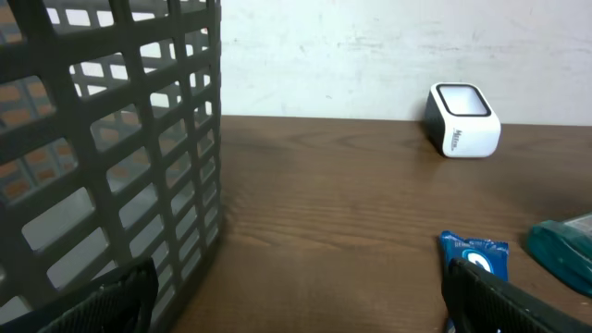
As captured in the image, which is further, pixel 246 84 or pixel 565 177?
pixel 246 84

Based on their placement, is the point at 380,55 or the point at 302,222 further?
the point at 380,55

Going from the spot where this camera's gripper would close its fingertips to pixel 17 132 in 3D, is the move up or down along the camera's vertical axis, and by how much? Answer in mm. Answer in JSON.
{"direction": "up", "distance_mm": 44}

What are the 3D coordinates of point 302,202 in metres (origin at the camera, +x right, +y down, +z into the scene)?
(0.006, 0.045, 0.385)

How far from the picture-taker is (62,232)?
0.117 meters

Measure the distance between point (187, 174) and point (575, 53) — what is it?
68.1 centimetres

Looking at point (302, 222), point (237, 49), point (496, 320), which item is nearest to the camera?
point (496, 320)

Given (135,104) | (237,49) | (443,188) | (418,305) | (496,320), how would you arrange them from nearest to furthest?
1. (496,320)
2. (135,104)
3. (418,305)
4. (443,188)
5. (237,49)

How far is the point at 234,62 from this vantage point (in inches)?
22.47

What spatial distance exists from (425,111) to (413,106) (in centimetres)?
2.7

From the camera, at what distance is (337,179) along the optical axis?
0.427 metres

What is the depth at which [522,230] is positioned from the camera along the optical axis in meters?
0.344

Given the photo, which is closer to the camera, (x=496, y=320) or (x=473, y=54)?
(x=496, y=320)

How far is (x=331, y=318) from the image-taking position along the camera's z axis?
0.253 metres

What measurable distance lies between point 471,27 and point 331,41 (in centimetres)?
24.0

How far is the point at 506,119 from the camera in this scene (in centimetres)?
59.7

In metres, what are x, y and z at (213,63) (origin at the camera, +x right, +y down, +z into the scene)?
(-0.057, -0.069, 0.201)

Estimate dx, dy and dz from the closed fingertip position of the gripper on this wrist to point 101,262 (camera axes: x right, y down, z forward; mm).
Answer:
(-90, 10, 42)

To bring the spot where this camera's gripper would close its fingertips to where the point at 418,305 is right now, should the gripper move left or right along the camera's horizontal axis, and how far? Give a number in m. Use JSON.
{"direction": "right", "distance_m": 0.108}

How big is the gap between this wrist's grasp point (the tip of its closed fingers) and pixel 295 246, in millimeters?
231

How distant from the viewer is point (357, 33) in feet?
1.739

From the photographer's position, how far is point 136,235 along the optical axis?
0.521 feet

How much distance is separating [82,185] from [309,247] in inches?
9.31

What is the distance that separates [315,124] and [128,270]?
0.521 metres

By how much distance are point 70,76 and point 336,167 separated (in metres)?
0.378

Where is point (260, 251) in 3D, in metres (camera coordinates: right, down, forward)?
(-0.039, 0.088, 0.315)

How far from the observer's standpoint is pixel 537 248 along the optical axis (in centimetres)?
30.5
